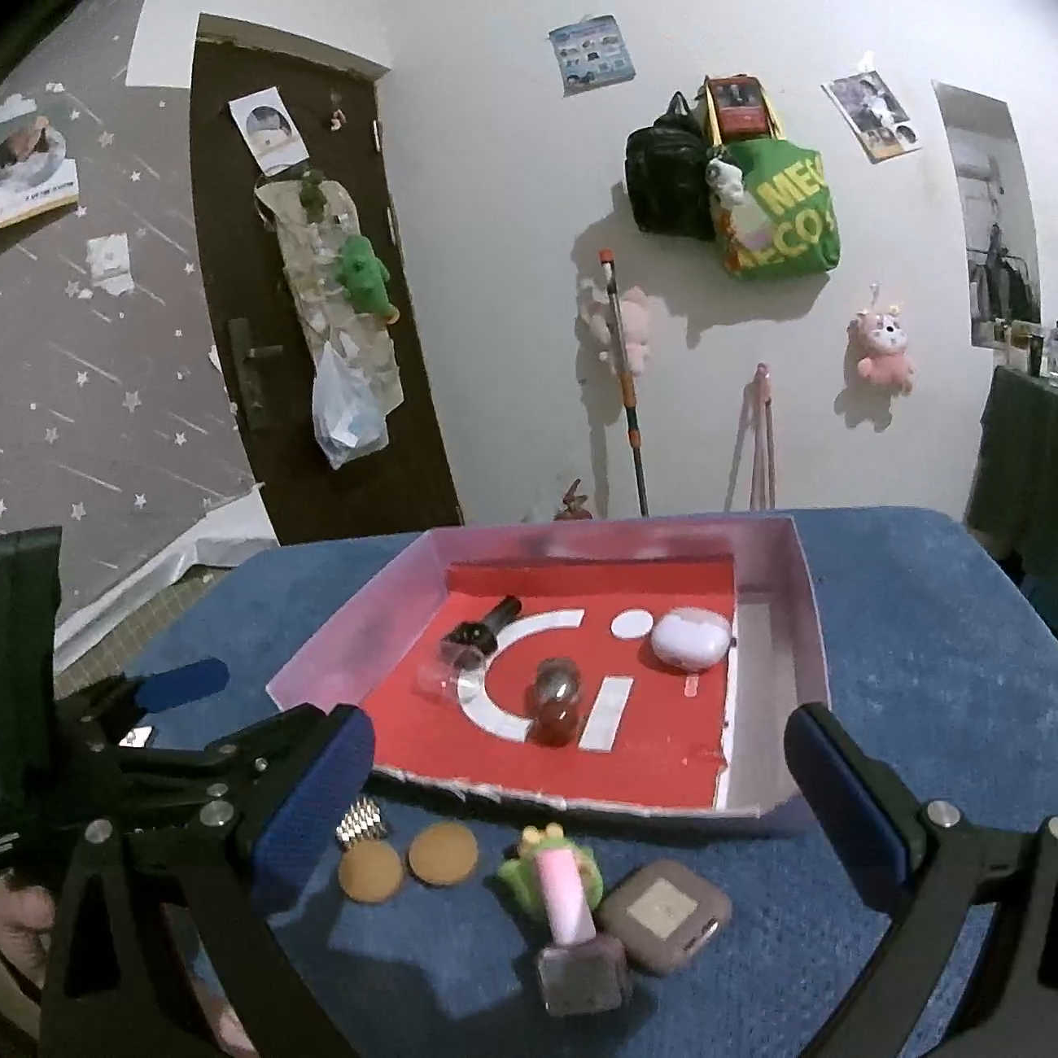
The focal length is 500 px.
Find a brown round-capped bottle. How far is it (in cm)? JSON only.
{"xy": [553, 699], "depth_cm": 28.6}
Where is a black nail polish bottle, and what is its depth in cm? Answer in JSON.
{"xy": [483, 627], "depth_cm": 37.8}
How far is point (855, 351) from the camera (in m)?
1.176
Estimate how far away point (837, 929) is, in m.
0.155
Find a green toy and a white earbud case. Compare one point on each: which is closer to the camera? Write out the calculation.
Green toy: at (518, 872), depth ≈ 18.7 cm
White earbud case: at (690, 640), depth ≈ 31.7 cm
Comparison: 18.7 < 31.7
Closer to the camera: green toy
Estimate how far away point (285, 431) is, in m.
0.991
